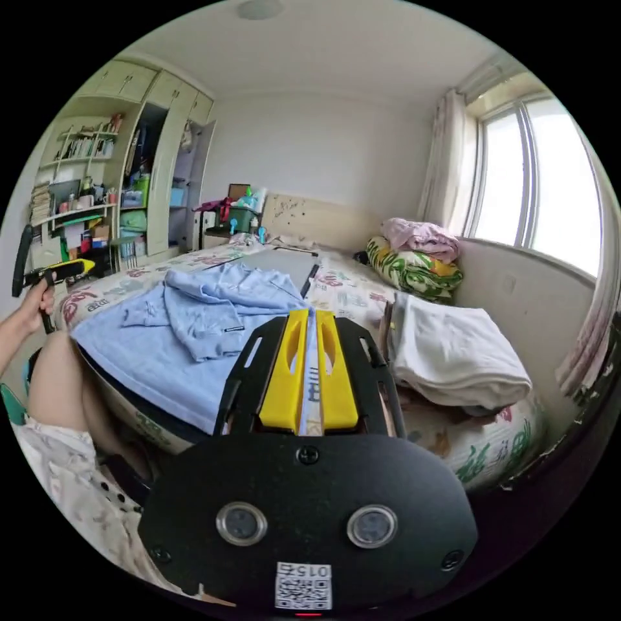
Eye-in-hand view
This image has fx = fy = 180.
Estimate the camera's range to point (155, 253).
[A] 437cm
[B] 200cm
B
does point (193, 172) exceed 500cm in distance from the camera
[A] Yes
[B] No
B
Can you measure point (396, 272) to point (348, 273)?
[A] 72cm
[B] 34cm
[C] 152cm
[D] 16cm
B
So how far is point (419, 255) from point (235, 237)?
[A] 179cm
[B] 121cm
A
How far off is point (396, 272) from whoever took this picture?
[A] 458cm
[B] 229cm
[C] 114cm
C
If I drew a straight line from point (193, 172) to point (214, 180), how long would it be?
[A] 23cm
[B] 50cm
B
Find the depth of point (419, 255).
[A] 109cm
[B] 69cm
A
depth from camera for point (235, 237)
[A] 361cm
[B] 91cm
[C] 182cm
C
